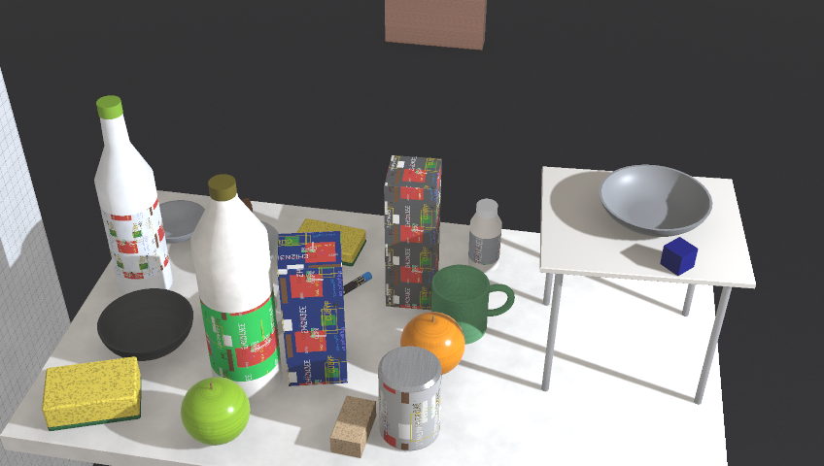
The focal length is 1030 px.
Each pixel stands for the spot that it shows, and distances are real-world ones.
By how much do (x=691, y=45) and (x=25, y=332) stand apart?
8.207 ft

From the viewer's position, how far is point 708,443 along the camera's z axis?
1.247 m

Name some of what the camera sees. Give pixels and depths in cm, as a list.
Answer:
- bottle (237, 292): 117.9 cm
- bowl (655, 200): 126.1 cm

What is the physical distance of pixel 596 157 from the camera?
2947 mm

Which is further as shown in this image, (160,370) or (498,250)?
(498,250)

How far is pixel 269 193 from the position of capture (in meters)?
2.801

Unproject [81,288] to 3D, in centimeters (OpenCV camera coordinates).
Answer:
(-80.2, 13.5, 249.1)

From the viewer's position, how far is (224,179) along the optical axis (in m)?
1.139

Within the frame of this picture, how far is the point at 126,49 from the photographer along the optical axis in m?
3.441

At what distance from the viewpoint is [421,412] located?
3.907 feet

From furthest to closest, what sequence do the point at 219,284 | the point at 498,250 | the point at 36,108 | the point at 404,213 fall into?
the point at 36,108 > the point at 498,250 > the point at 404,213 > the point at 219,284

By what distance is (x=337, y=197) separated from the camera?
2.789 meters

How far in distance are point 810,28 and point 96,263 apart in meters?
2.531

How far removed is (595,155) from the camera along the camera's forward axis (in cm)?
295.5

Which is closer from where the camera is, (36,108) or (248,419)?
(248,419)

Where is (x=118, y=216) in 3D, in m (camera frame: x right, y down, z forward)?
(-0.387, -0.021, 1.351)

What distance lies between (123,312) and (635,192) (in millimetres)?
695

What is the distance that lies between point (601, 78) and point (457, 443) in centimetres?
226.4
